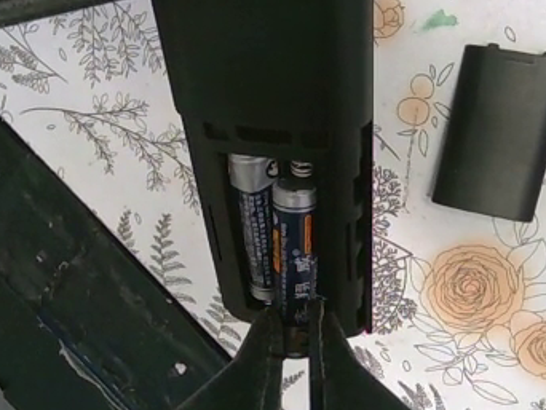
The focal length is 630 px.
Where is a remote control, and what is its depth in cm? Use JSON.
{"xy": [273, 61], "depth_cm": 10.7}
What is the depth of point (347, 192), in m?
0.12
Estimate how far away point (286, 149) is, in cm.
11.9
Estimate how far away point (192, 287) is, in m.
0.29
